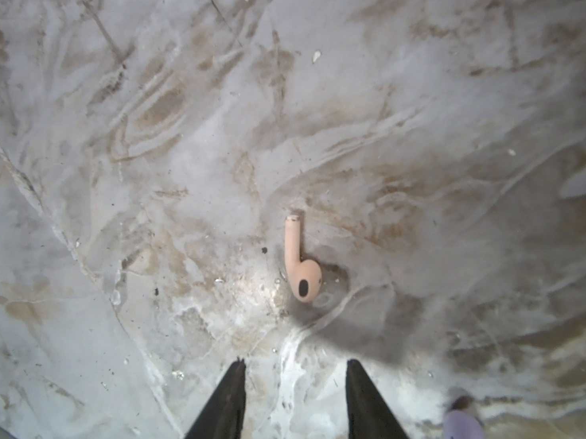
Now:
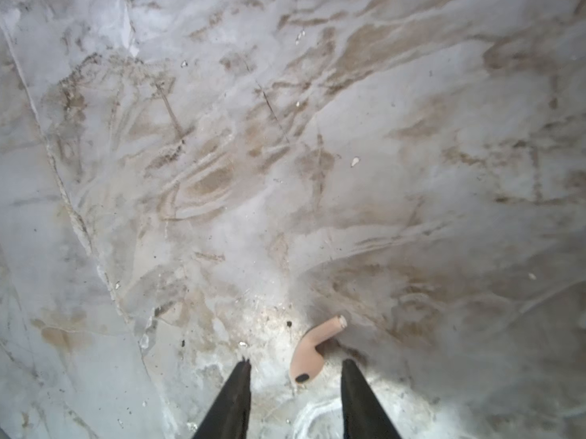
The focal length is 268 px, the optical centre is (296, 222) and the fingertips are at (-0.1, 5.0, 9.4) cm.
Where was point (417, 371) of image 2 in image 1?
[399, 275]
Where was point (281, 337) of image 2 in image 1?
[258, 266]
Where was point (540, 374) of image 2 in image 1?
[523, 255]
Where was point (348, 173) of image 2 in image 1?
[310, 71]
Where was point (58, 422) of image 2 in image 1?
[41, 397]
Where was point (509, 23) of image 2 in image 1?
out of view
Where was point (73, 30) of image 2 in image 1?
out of view
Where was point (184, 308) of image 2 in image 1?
[152, 254]
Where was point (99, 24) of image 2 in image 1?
out of view
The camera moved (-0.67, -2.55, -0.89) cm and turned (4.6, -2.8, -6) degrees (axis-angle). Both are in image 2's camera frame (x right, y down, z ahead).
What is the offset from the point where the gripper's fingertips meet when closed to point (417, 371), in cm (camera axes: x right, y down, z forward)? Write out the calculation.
Same point in image 1: (399, 275)
Lens distortion: small, but non-square pixels can throw off triangulation
Estimated depth ≈ 11.1 cm
Right of the camera ≈ 5.0 cm
Down from the camera ≈ 5.8 cm
From the fingertips = (right, down, depth) − fingertips = (5.0, 5.8, 11.1) − (-0.1, 5.0, 9.4) = (5.1, 0.8, 1.7) cm
Between the fingers? no
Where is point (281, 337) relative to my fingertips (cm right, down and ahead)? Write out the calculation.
Same point in image 1: (258, 266)
Lens distortion: small, but non-square pixels can throw off triangulation
Estimated depth ≈ 13.0 cm
Right of the camera ≈ -0.7 cm
Down from the camera ≈ 5.2 cm
From the fingertips = (right, down, depth) − fingertips = (-0.7, 5.2, 13.0) − (-0.1, 5.0, 9.4) = (-0.6, 0.2, 3.6) cm
Between the fingers? no
